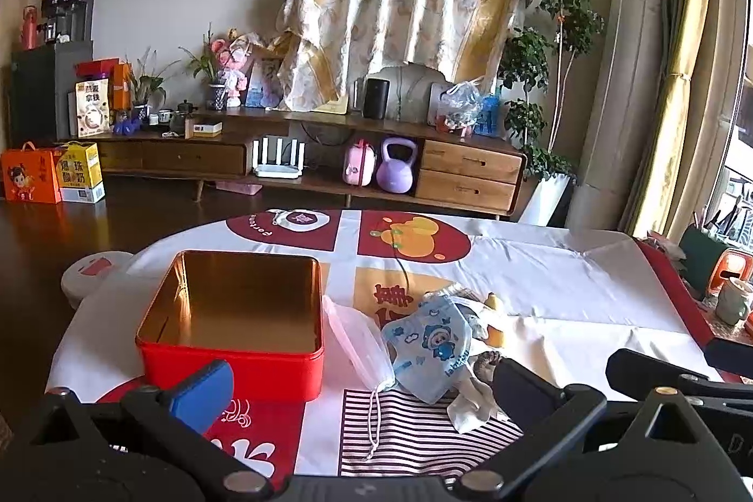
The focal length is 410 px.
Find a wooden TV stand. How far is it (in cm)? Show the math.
Location: (477, 174)
Endpoints: (305, 190), (309, 113)
Apparent size = sqrt((309 - 305)**2 + (190 - 113)**2) = 77 px
Real size ~ 38.5 cm
Distance from the camera = focal length * real size / apparent size = 410 * 38.5 / 77 = 205.0 cm
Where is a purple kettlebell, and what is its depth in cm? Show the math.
Location: (396, 172)
Endpoints: (392, 193), (400, 137)
Apparent size = sqrt((400 - 392)**2 + (193 - 137)**2) = 57 px
Real size ~ 27.6 cm
Distance from the camera = focal length * real size / apparent size = 410 * 27.6 / 57 = 198.5 cm
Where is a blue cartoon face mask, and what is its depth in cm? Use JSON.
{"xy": [429, 341], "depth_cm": 42.7}
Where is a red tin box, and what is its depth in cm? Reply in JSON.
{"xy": [246, 309], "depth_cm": 50.6}
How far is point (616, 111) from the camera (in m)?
1.66
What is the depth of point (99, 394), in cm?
33.4
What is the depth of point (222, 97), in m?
1.84
